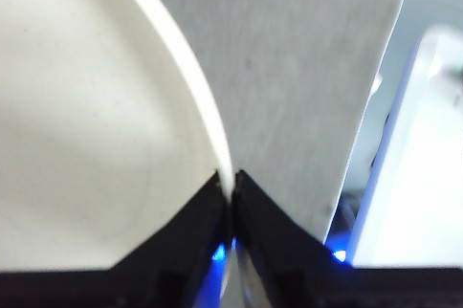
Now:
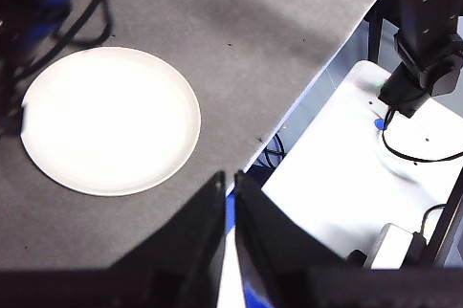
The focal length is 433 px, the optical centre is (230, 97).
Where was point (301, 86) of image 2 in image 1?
[361, 103]
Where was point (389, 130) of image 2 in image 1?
out of view
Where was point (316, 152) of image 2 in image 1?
[404, 205]
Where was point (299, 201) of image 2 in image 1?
hidden
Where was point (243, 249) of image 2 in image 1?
on the gripper
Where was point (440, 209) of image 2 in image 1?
out of view
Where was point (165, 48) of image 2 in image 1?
hidden
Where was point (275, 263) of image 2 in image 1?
on the gripper
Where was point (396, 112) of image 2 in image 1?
out of view
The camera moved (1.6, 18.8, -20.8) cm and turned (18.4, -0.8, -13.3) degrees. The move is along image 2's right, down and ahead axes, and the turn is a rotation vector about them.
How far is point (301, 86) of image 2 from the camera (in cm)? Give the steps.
Same point in image 1: (361, 103)
Lens distortion: small
Corrected for the turn = (361, 103) rotated by (-18.4, 0.8, 13.3) degrees = (355, 281)
Shift in y = 281 - 86 = 195 px
Pixels from centre = 281 - 97 = 184 px
Depth = (focal length × move down - pixels from centre × move ahead) / shift = (433 × 18.8 - 184 × (-20.8)) / 195 = (8140.4 - (-3827.2)) / 195 = 11967.6 / 195 = 61.4 cm
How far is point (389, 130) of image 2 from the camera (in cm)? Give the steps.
Same point in image 1: out of view, so can't triangulate
Depth by eye ≈ 60.1 cm
